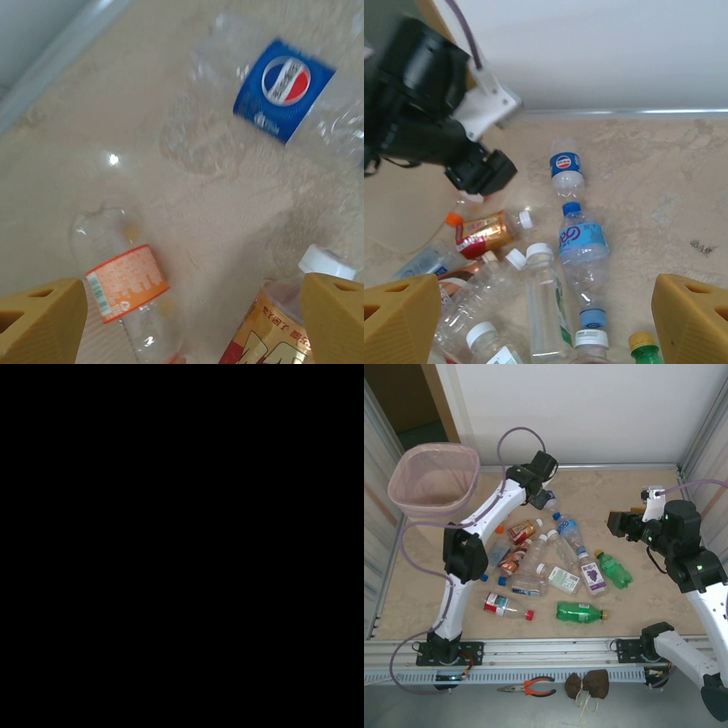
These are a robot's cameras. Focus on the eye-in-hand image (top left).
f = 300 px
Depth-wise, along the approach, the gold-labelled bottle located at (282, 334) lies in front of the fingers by 4.4 centimeters.
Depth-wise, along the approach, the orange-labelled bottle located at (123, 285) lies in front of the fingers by 9.6 centimeters.
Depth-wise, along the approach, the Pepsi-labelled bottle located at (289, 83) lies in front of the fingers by 10.6 centimeters.
